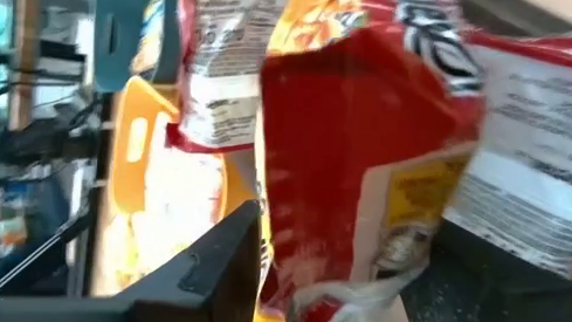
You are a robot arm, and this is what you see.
closer one (the spot at pixel column 229, row 176, the spot at pixel column 541, row 213)	the spot at pixel column 541, row 213
further back: the spot at pixel column 335, row 139 or the spot at pixel column 535, row 79	the spot at pixel column 535, row 79
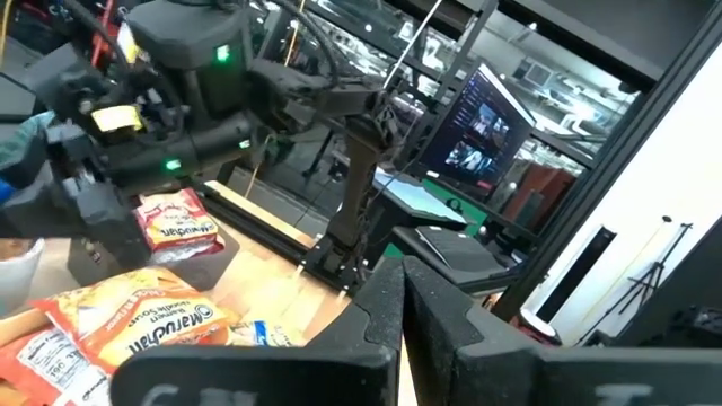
closer one (the spot at pixel column 313, row 300, the spot at pixel column 489, row 235)	the spot at pixel column 313, row 300
further back: the spot at pixel column 630, row 164 or the spot at pixel column 587, row 285	the spot at pixel column 587, row 285
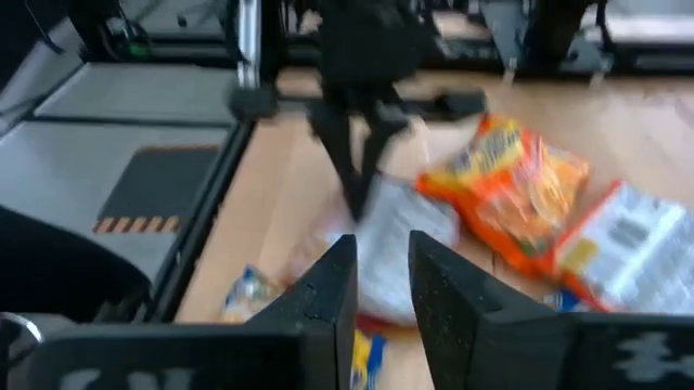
closer one (the spot at pixel column 175, row 163, the spot at pixel column 551, row 27)	the spot at pixel column 551, row 27
further back: the spot at pixel column 692, row 196 or the spot at pixel column 581, row 56	the spot at pixel column 581, row 56
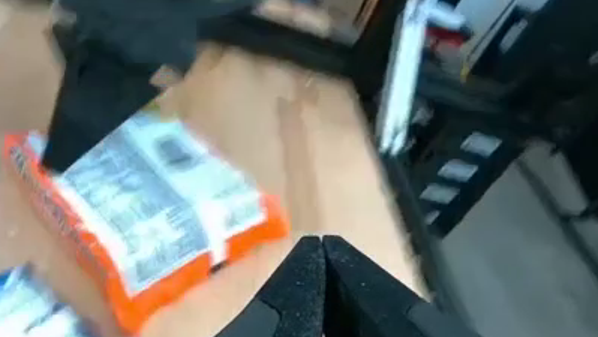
closer one (the spot at pixel column 24, row 222, the spot at pixel column 463, row 196)	the spot at pixel column 24, row 222
further back: the spot at pixel column 54, row 216 or the spot at pixel column 532, row 89	the spot at pixel column 532, row 89
